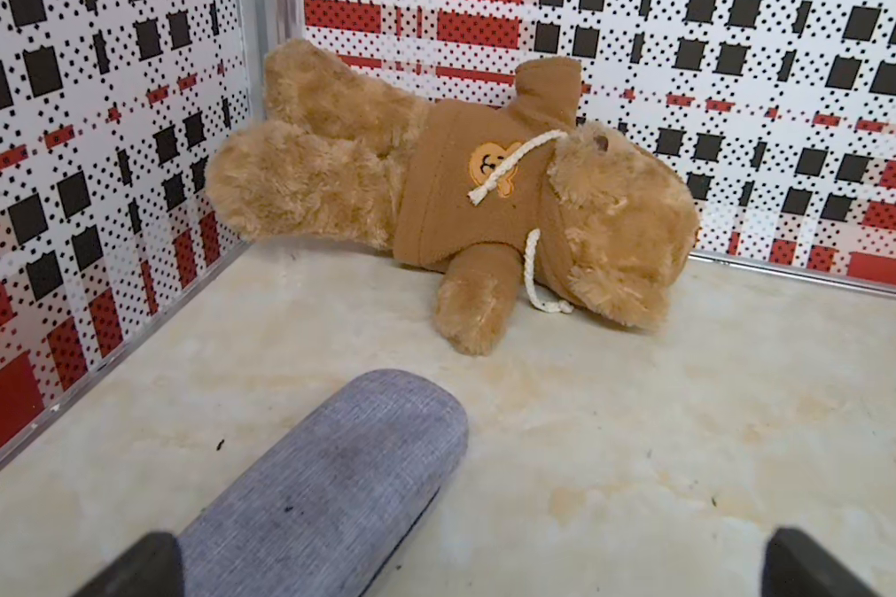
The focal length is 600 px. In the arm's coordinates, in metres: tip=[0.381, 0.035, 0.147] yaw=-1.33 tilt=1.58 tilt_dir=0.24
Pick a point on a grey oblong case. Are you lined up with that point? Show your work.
Grey oblong case: at (316, 527)
Spot straight below the gripper: below the picture
Gap right in the picture ≈ -0.047 m
Gap up in the picture ≈ 0.084 m
Picture right, in the arm's axes = (cos(yaw), sin(yaw)) = (cos(-1.33), sin(-1.33)) = (0.238, -0.971)
Picture up, in the arm's axes = (-sin(yaw), cos(yaw)) = (0.971, 0.238)
Move = gap right × picture right + gap up × picture up = -0.047 × (0.238, -0.971) + 0.084 × (0.971, 0.238) = (0.070, 0.066) m
New position = tip + move = (0.381, 0.035) + (0.070, 0.066) = (0.451, 0.101) m
Length of the move = √(0.070² + 0.066²) = 0.096 m
Lined up (within 0.02 m)? 0.096 ≥ 0.02, so no
